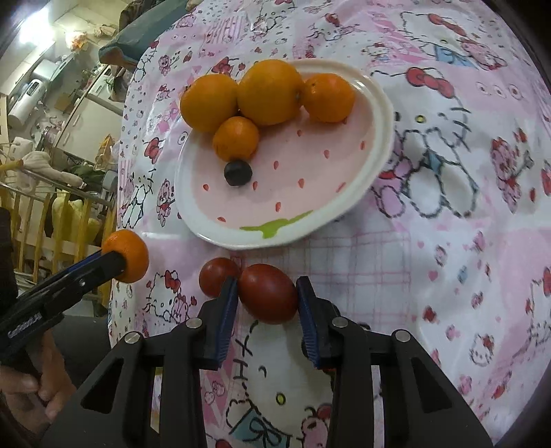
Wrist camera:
> Estimate how far from the lens the red tomato at (268, 293) is. [inches] No need to be exact. Format: JSON
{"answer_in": 4}
> Estimate how far from the lens the spot at pixel (259, 69) is. [inches] No need to be exact. Format: JSON
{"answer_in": 5}
> Estimate how far from the lens the spot at pixel (304, 116) is. [inches] No need to be exact. Format: JSON
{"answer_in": 7}
> Estimate how far from the lens the spot at pixel (124, 307) is. [inches] No need to be exact. Format: JSON
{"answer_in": 8}
> Estimate how far from the lens the spot at pixel (257, 129) is. [inches] No need to be exact. Format: JSON
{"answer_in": 7}
> Estimate how far from the lens the spot at pixel (136, 309) is. [inches] No need to be exact. Format: JSON
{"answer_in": 8}
